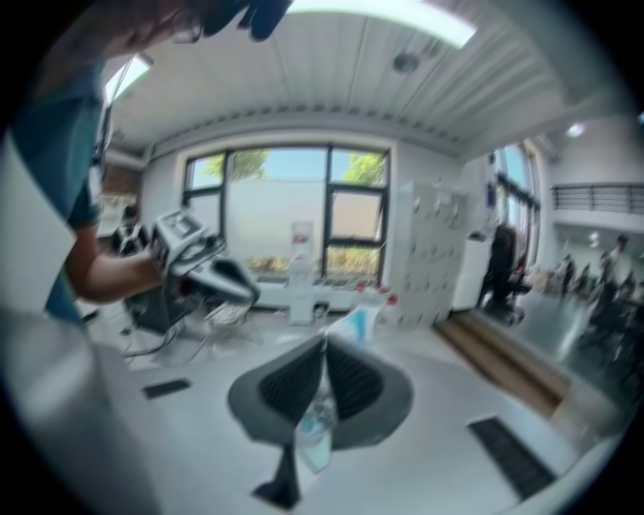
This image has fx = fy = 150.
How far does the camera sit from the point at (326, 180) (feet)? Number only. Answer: 8.1
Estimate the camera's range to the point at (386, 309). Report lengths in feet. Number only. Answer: 6.1
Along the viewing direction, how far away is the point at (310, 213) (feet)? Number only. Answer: 8.5
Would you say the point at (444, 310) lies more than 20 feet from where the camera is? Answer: No.
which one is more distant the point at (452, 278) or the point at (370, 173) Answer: point at (370, 173)
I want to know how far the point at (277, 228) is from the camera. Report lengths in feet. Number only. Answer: 8.6
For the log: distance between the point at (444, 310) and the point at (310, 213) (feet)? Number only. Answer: 9.3
